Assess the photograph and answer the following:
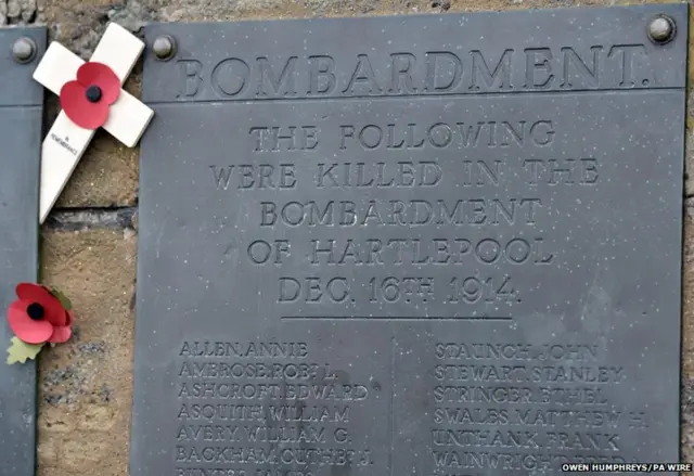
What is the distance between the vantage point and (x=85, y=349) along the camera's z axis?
290cm

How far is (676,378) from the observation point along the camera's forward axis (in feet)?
8.47

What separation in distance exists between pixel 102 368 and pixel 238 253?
0.60 m

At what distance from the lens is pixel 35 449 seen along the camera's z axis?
9.41 ft

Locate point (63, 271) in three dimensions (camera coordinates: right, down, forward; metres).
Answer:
(-0.96, 0.11, 2.94)

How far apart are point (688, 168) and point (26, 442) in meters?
2.30

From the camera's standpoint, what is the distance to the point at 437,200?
2.75 meters

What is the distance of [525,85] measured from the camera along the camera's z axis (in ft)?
8.98

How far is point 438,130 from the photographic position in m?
2.77

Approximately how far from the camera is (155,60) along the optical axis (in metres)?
2.92

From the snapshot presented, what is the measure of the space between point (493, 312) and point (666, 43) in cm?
99

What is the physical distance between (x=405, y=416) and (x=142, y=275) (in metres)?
0.97

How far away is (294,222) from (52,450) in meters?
1.12

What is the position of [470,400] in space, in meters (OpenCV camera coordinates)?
(0.38, 0.51, 2.69)

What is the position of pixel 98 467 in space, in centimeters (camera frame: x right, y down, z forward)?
(-83, 76, 287)

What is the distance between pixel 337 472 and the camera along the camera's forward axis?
273 centimetres

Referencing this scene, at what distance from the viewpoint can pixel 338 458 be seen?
2.73m

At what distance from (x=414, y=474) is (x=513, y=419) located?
13.8 inches
